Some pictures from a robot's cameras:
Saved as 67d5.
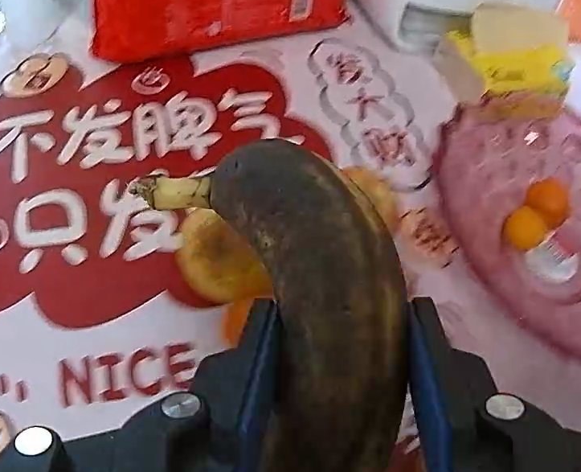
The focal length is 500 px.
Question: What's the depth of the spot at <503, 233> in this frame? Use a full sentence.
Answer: Relative to the camera, the spot at <503, 233> sits at a depth of 15.4 in.

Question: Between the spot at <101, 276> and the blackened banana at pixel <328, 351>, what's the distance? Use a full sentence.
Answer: The blackened banana at pixel <328, 351> lies at a distance from the spot at <101, 276> of about 10.5 in.

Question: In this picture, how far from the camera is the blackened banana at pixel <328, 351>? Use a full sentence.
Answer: By my estimate, the blackened banana at pixel <328, 351> is 4.2 in from the camera.

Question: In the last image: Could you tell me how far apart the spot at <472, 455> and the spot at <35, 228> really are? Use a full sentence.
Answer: Measured in 3D, the distance from the spot at <472, 455> to the spot at <35, 228> is 14.0 in.

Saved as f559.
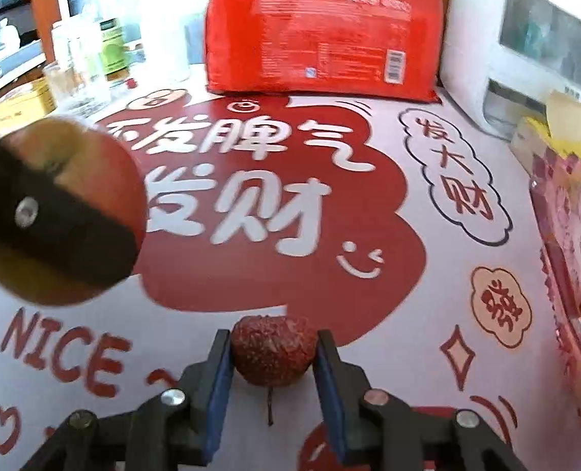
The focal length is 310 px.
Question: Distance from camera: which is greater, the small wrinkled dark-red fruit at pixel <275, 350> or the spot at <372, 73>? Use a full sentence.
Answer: Between the small wrinkled dark-red fruit at pixel <275, 350> and the spot at <372, 73>, the object deeper in the scene is the spot at <372, 73>.

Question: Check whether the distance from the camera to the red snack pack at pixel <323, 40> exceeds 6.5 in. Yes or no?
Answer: yes

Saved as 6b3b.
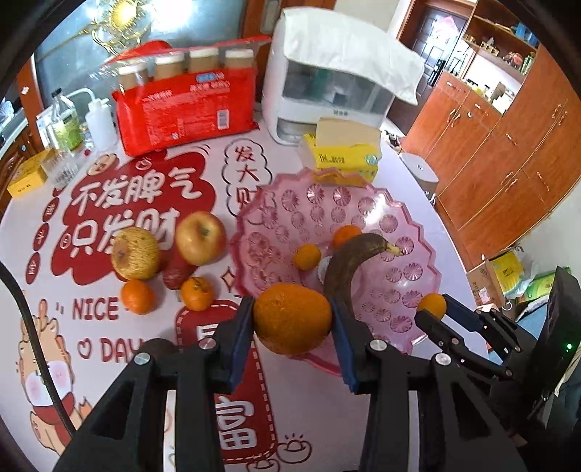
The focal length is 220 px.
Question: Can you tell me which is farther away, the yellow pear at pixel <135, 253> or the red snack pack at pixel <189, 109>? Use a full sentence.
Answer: Comparing the yellow pear at pixel <135, 253> with the red snack pack at pixel <189, 109>, the object at greater depth is the red snack pack.

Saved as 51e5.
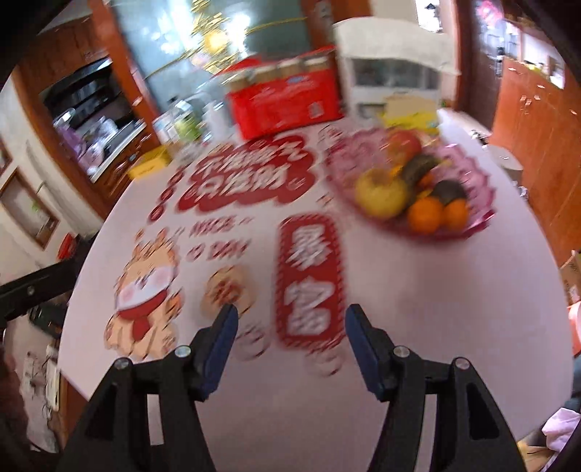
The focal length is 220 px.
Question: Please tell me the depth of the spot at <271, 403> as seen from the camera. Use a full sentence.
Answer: From where the picture was taken, the spot at <271, 403> is about 8.3 in away.

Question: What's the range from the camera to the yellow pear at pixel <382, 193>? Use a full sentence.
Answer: Seen from the camera, the yellow pear at pixel <382, 193> lies at a depth of 9.8 in.

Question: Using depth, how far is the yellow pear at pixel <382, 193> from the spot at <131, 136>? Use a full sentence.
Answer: From the yellow pear at pixel <382, 193> to the spot at <131, 136> it is 75.8 in.

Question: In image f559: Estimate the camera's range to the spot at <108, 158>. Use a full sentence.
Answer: The distance between the camera and the spot at <108, 158> comes out to 3.2 in.

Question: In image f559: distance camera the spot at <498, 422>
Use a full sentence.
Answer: From where the picture was taken, the spot at <498, 422> is about 4.1 in away.

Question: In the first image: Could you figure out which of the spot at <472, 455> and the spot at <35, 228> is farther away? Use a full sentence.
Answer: Between the spot at <472, 455> and the spot at <35, 228>, the more distant from the lens is the spot at <35, 228>.

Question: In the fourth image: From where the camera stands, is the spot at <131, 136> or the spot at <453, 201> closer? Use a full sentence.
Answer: Of the spot at <131, 136> and the spot at <453, 201>, nearest the camera position is the spot at <453, 201>.

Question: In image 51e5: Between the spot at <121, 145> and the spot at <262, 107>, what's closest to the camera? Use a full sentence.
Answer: In the comparison between the spot at <121, 145> and the spot at <262, 107>, the closer to the camera is the spot at <262, 107>.

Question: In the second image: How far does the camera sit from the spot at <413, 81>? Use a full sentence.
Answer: The camera sees the spot at <413, 81> at a depth of 12.9 in.

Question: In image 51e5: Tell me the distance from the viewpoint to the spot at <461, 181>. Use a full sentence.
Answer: The spot at <461, 181> is at a depth of 11.0 in.

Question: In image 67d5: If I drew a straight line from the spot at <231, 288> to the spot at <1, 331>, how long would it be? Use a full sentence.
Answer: The distance from the spot at <231, 288> to the spot at <1, 331> is 6.6 in.

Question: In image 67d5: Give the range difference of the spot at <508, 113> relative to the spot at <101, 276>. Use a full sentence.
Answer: Compared with the spot at <101, 276>, the spot at <508, 113> is farther from the lens by 3.1 in.

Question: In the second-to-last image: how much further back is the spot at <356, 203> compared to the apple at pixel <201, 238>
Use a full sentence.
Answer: The range offset of the spot at <356, 203> beyond the apple at pixel <201, 238> is 3.6 in.

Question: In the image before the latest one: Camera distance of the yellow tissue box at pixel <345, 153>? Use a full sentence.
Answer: In camera coordinates, the yellow tissue box at pixel <345, 153> has a depth of 14.6 in.

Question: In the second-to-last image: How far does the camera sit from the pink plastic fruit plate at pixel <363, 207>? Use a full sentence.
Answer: The camera sees the pink plastic fruit plate at pixel <363, 207> at a depth of 13.1 in.

